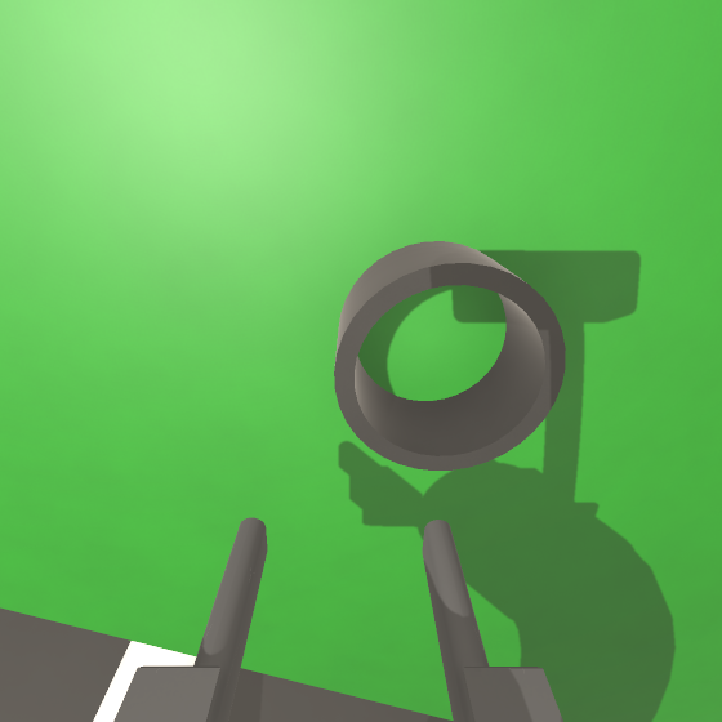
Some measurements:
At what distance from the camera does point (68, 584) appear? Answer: Looks like 28.6 cm.
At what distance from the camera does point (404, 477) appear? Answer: Looks like 25.2 cm.
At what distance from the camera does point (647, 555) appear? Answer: Looks like 28.1 cm.
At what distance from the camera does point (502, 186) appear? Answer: Looks like 18.6 cm.
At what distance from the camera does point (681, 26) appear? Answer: Looks like 16.4 cm.
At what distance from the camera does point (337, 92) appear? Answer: Looks like 17.1 cm.
